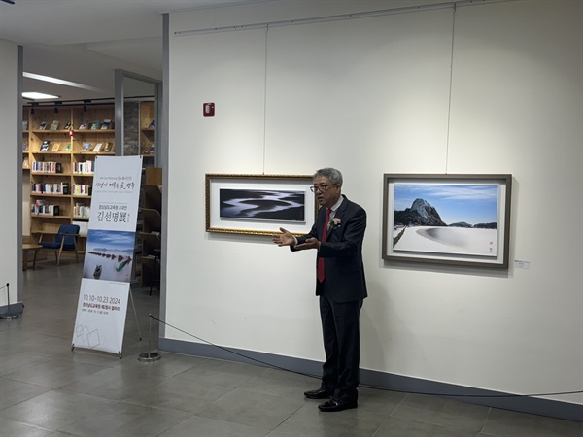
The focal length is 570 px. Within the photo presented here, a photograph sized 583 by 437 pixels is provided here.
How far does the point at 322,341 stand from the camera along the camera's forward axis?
207 inches

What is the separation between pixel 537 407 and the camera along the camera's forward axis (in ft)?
14.7

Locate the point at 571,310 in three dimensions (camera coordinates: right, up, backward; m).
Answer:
(2.13, -0.70, -4.36)

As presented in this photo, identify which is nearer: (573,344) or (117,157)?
(573,344)

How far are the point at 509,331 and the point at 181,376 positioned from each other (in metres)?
2.87

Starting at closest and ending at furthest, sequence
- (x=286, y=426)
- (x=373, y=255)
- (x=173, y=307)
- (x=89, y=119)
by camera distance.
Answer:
1. (x=286, y=426)
2. (x=373, y=255)
3. (x=173, y=307)
4. (x=89, y=119)

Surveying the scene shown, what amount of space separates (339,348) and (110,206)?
9.06 feet

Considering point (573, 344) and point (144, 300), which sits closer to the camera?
point (573, 344)

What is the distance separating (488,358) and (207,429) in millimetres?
2281

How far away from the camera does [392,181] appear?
4895mm

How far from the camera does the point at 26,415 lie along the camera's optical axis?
14.1ft

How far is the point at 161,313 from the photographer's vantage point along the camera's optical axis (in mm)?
6016

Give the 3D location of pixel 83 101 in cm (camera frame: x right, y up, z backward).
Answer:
(-470, 264, -1293)

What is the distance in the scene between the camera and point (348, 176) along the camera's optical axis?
16.7 feet

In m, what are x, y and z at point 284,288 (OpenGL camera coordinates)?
(-0.07, -0.67, -5.41)

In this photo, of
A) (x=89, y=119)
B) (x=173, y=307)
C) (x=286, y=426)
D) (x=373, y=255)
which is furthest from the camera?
(x=89, y=119)

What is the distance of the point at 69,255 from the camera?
13.0m

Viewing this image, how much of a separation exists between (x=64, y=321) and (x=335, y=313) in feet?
13.5

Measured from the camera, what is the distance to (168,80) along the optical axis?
5.88 meters

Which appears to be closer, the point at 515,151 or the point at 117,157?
the point at 515,151

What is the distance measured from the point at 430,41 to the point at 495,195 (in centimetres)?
137

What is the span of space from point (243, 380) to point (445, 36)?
342cm

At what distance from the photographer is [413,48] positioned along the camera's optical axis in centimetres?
479
